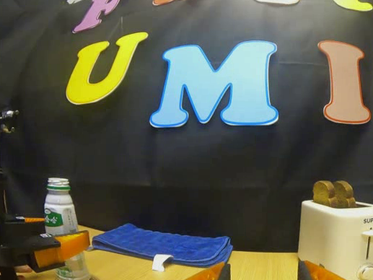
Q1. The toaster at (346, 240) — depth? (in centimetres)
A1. About 25 cm.

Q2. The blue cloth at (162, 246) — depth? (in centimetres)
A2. About 51 cm.

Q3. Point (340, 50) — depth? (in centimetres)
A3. About 55 cm.

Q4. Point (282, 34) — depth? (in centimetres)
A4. About 62 cm.

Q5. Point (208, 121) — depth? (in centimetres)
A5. About 61 cm.

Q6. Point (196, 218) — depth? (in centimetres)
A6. About 60 cm.

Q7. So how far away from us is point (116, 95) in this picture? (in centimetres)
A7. Roughly 71 cm.

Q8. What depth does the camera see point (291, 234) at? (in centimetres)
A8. Around 51 cm.

